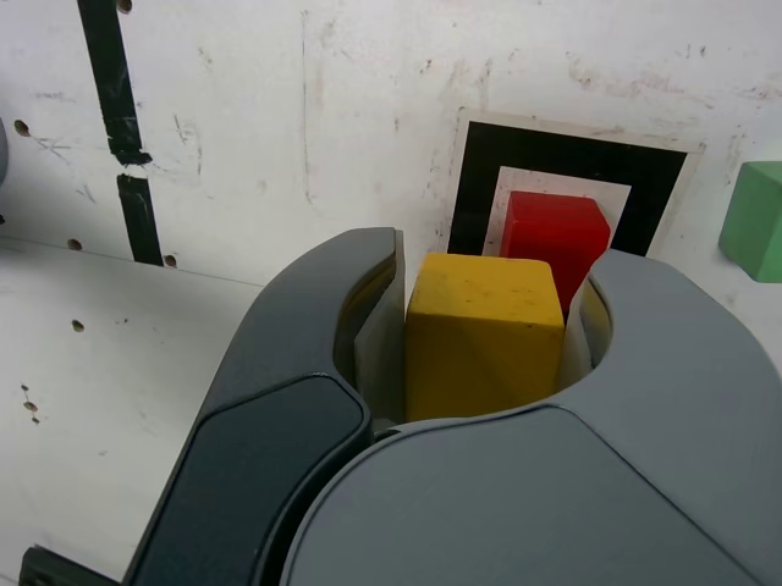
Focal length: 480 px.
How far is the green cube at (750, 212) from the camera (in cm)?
20.4
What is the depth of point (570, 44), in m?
0.198
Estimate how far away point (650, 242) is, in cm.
23.3
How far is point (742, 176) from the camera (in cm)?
20.7
